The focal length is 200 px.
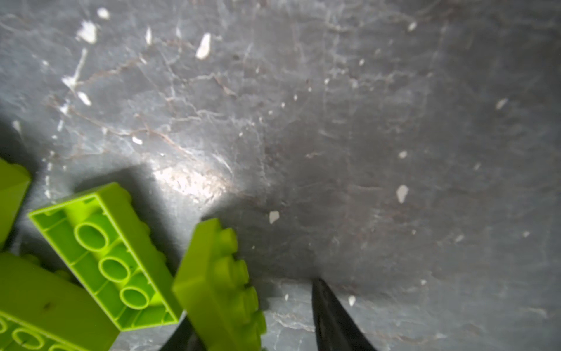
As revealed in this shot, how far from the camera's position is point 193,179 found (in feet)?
0.26

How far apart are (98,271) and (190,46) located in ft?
0.32

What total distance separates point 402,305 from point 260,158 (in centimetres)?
9.8

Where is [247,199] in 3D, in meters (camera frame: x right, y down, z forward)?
(-0.008, 0.009, 0.080)

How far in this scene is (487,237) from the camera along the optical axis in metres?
0.08

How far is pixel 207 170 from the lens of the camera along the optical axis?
0.08m

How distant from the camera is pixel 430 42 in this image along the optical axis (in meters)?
0.06

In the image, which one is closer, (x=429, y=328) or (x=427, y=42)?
(x=427, y=42)

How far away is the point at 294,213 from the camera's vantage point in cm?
8.1

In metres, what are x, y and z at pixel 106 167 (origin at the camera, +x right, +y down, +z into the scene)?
(-0.065, -0.003, 0.079)

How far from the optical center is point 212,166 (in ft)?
0.25

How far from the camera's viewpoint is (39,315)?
0.282 feet

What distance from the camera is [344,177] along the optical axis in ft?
0.24

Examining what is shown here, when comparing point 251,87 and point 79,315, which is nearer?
point 251,87

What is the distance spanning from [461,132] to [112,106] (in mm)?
121

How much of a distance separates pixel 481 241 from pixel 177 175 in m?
0.13
